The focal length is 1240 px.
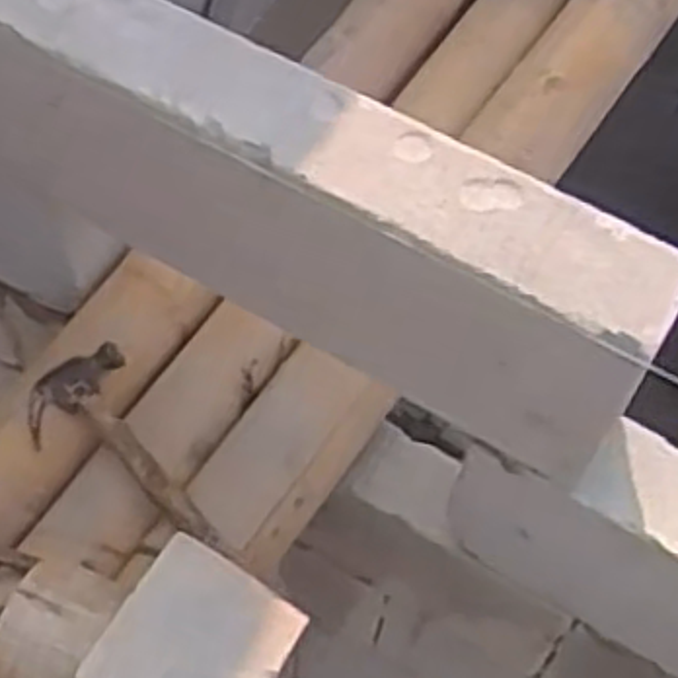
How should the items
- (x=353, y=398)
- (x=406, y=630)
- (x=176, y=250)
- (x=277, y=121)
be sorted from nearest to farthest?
(x=277, y=121) → (x=176, y=250) → (x=353, y=398) → (x=406, y=630)

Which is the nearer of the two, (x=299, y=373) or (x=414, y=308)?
(x=414, y=308)

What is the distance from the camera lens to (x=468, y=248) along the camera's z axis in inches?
28.06

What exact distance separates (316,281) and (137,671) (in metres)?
0.28

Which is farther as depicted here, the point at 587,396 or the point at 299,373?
the point at 299,373

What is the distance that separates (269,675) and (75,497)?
0.858 ft

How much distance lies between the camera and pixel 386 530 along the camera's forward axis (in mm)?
1098

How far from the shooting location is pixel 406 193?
0.73m

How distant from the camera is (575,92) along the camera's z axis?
1200 millimetres

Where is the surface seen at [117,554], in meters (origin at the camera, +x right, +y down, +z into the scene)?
(-0.174, 0.170, 0.970)

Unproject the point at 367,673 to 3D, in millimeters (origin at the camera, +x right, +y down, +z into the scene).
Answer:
(32, 388, 1448)

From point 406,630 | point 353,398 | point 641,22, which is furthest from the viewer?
point 406,630

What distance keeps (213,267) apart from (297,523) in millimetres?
229

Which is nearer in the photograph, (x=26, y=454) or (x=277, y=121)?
(x=277, y=121)

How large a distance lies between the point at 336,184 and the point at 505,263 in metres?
0.11

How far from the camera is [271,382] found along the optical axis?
1041mm

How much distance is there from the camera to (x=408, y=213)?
2.354ft

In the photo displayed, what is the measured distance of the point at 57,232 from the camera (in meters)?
1.00

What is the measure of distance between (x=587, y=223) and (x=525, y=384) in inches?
4.83

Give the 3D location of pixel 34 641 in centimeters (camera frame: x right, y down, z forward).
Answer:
(-20.3, 20.2, 81.8)

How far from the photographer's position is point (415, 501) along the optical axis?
1050 mm

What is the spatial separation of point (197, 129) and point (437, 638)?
0.82m

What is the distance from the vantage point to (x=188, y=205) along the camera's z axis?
83.3cm
